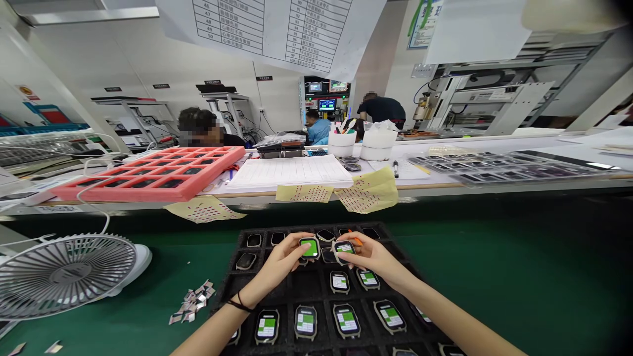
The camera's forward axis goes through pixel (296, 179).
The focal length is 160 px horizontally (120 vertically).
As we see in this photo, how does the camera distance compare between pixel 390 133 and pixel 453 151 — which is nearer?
pixel 390 133

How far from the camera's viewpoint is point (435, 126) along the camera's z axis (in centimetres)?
124.8

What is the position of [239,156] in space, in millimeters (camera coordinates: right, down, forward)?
(-205, -111, 571)

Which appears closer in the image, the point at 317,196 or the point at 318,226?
the point at 317,196

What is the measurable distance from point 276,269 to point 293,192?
18.0 centimetres

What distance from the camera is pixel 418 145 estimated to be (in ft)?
2.064

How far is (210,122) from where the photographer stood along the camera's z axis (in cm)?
96.5

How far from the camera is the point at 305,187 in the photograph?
0.340m

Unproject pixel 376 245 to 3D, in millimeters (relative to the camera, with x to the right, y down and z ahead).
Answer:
(138, 152, 272)

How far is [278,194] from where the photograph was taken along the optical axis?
34.5 cm

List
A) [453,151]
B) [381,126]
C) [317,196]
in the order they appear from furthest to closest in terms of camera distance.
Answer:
[453,151]
[381,126]
[317,196]

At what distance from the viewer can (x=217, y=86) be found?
71.89 inches

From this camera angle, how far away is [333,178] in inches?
15.24

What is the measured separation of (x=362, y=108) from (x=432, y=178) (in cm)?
203.1

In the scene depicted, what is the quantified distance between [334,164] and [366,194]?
0.157 metres

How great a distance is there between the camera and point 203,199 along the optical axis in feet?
1.190

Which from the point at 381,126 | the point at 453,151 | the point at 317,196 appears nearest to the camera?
the point at 317,196

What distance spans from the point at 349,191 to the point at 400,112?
2059mm

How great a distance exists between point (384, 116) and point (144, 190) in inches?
84.34

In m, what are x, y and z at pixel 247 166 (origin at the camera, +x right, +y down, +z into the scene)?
(-0.148, -0.050, 0.482)

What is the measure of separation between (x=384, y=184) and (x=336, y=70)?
10.58 inches

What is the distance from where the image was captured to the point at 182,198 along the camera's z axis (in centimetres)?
32.6

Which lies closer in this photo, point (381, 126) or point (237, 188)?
point (237, 188)
